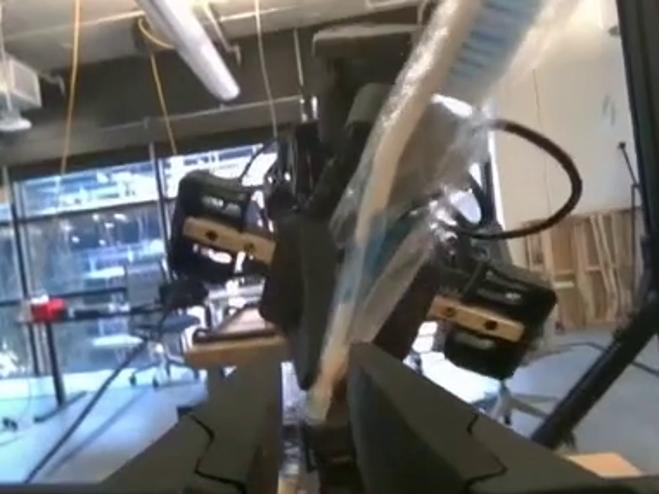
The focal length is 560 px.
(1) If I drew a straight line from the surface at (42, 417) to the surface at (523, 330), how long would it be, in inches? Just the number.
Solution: 167.2
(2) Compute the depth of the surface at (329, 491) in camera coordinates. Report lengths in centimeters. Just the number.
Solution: 60.4
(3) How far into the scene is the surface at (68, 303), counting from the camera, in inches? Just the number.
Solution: 159.0
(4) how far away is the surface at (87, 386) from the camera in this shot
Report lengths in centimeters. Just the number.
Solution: 420.2
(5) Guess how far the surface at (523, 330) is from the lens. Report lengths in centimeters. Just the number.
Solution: 27.2
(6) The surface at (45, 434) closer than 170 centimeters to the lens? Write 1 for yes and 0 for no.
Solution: 0
